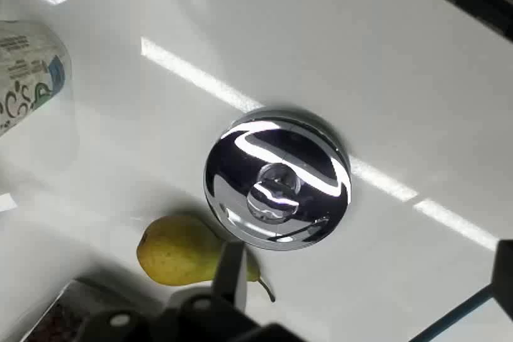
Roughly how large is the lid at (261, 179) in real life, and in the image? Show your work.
True size ~ 12.4 cm
Opposite edges: (205, 179), (349, 179)
Size in the image = 349 - 205 = 144 px
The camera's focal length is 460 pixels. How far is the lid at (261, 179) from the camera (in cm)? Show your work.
Depth = focal length * true size / size in the image = 460 * 12.4 / 144 = 39.6 cm
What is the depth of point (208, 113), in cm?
38.8
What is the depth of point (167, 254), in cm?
39.8
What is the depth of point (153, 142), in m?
0.407
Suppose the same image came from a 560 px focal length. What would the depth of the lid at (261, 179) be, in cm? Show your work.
Depth = focal length * true size / size in the image = 560 * 12.4 / 144 = 48.2 cm
